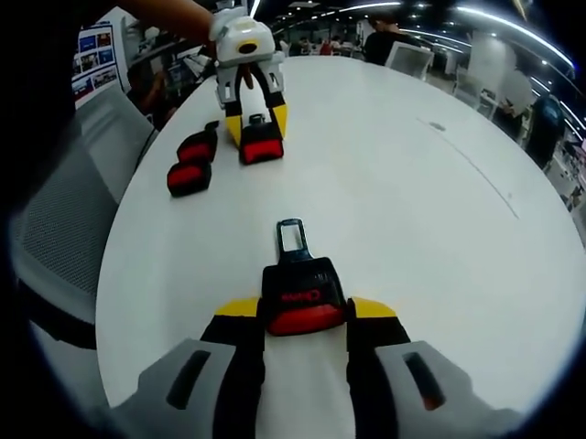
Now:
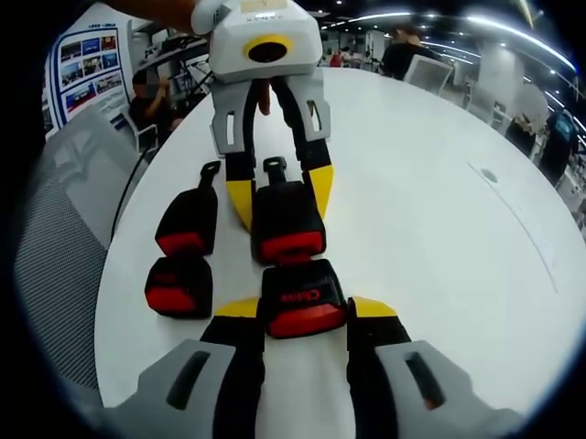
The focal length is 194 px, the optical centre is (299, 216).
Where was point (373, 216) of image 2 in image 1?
[318, 139]
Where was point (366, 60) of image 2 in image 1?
[356, 49]
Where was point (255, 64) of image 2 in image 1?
[242, 55]
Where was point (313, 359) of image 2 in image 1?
[270, 203]
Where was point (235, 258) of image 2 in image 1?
[228, 163]
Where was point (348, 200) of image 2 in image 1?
[303, 133]
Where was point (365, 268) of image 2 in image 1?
[308, 161]
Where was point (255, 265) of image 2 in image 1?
[240, 164]
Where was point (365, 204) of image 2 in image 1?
[315, 134]
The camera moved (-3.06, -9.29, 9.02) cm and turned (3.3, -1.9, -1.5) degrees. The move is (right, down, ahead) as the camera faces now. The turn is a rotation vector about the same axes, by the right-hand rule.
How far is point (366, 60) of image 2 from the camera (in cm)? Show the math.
Same point in image 1: (356, 49)
Lens distortion: too large to triangulate
Estimated depth ≈ 348.7 cm
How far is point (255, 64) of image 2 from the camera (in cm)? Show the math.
Same point in image 1: (242, 55)
Lens distortion: too large to triangulate
Estimated depth ≈ 10.2 cm
